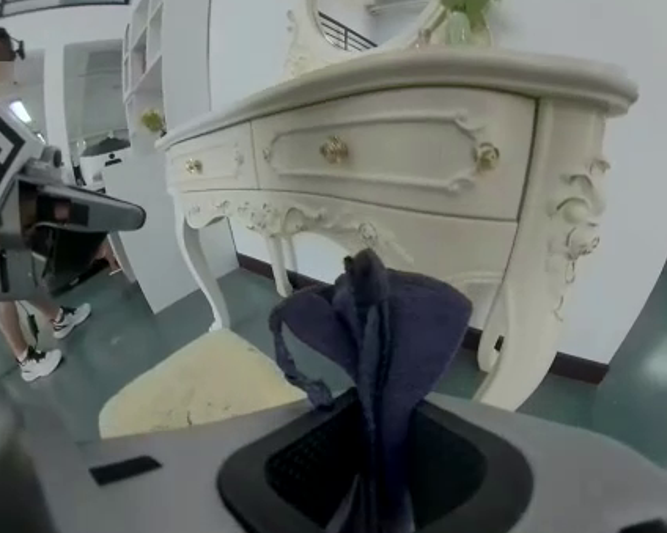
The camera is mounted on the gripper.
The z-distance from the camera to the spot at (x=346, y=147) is 254 millimetres.
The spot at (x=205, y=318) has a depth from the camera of 1107 millimetres.
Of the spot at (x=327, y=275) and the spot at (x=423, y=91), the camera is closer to the spot at (x=423, y=91).
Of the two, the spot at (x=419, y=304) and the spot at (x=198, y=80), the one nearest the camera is the spot at (x=419, y=304).
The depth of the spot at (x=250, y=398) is 255 millimetres.
